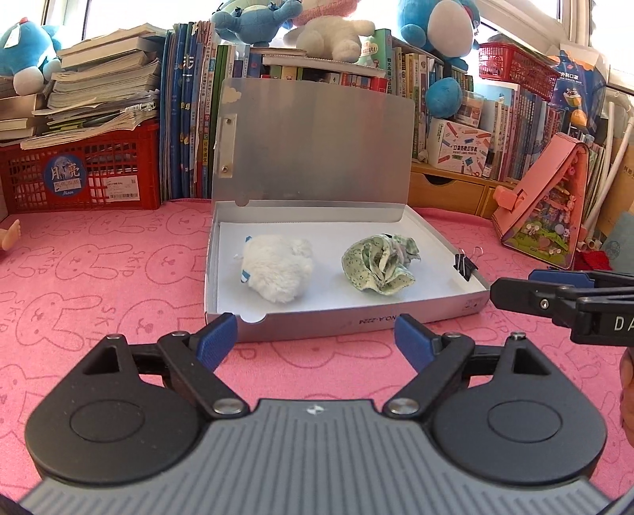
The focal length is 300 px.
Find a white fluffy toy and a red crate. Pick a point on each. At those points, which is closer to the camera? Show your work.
White fluffy toy: pixel (275, 269), depth ≈ 26.8 cm
Red crate: pixel (79, 174), depth ≈ 36.6 cm
Compare the depths: 26.8 < 36.6
Answer: white fluffy toy
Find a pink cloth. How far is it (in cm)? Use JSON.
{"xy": [103, 277], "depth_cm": 26.7}
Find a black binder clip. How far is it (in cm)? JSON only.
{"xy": [464, 266], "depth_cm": 33.4}
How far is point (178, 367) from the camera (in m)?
0.073
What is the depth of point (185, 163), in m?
0.423
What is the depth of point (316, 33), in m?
0.417
